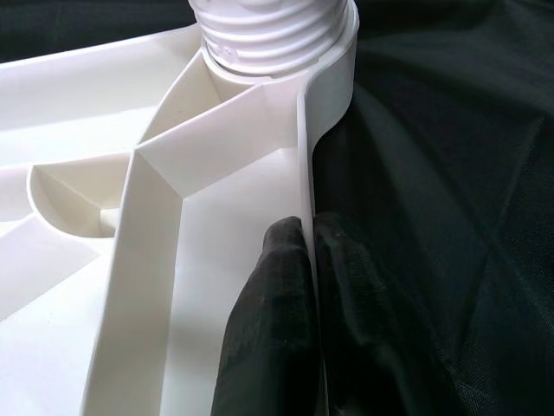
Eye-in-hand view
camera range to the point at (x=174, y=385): 111 mm.
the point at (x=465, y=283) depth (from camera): 103 mm.
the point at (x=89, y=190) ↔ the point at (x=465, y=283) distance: 149 mm.
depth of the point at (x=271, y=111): 134 mm.
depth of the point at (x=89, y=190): 150 mm.
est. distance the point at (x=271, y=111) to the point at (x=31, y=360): 132 mm.
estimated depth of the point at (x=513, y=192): 114 mm.
